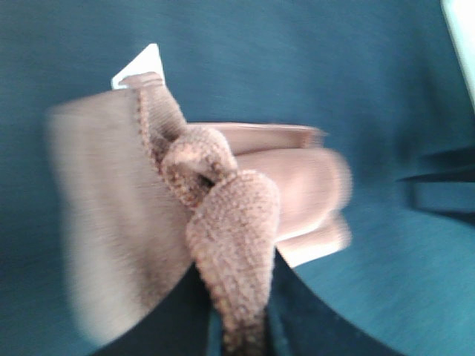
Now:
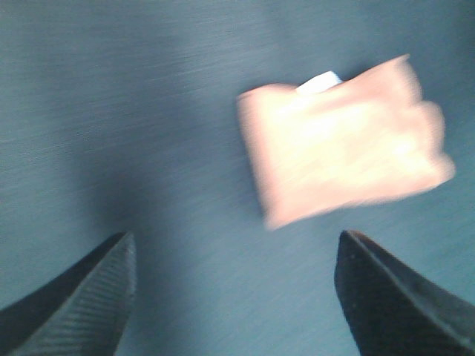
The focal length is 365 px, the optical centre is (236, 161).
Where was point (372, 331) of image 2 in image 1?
on the gripper
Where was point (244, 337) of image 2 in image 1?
out of view
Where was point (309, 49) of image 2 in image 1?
[196, 70]
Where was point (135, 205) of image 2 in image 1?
out of view
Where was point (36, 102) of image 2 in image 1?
out of view
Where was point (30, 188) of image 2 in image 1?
out of view
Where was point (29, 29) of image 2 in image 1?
out of view
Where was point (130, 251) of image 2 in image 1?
on the gripper
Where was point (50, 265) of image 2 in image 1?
out of view
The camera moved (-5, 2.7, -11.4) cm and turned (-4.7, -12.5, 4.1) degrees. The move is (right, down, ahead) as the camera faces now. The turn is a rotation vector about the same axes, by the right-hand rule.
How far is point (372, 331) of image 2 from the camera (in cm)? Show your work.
In image 1: it moves with the camera, so can't triangulate
Depth ≈ 9.6 cm
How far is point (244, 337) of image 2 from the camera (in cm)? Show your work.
In image 1: out of view, so can't triangulate
Depth ≈ 32.6 cm
